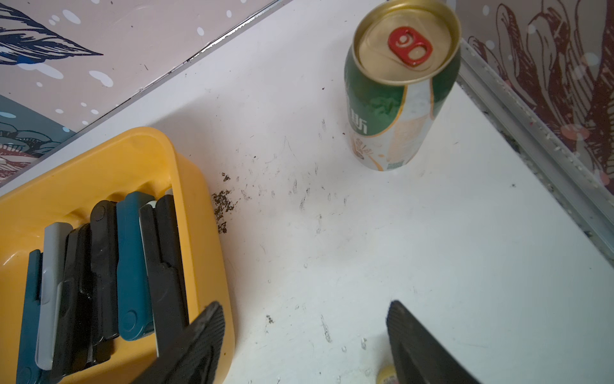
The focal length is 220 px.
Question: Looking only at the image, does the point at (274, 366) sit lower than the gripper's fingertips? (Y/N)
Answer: Y.

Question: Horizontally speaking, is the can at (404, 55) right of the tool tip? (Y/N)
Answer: Y

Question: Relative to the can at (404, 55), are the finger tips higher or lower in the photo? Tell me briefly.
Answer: The finger tips are lower in the photo.

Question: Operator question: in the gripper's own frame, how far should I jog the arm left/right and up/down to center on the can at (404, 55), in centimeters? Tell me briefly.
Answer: The gripper should go 5.1 centimeters right and 9.6 centimeters up.

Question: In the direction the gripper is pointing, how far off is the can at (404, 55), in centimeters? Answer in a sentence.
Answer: In the gripper's forward direction, the gap from the tips to the can at (404, 55) measures 6.9 centimeters.

